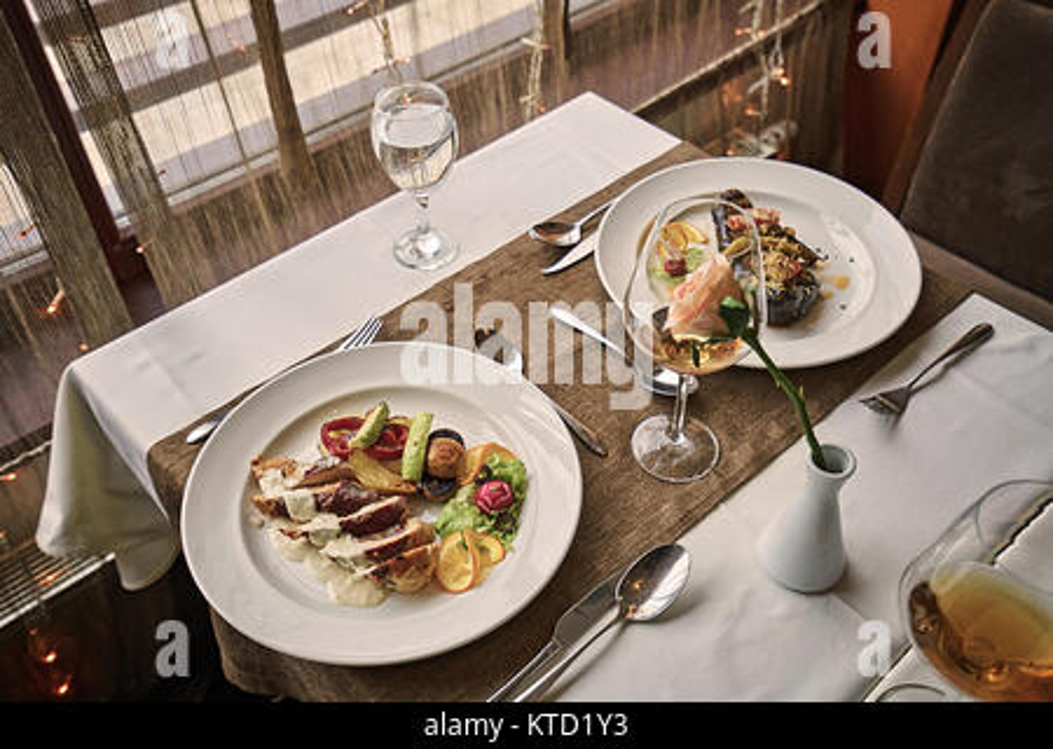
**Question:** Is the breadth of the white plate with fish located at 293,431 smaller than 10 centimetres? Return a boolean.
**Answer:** False

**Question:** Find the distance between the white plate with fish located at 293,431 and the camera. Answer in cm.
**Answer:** 104.8

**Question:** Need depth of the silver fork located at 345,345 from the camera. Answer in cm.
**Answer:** 111.4

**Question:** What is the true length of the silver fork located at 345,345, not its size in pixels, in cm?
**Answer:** 18.1

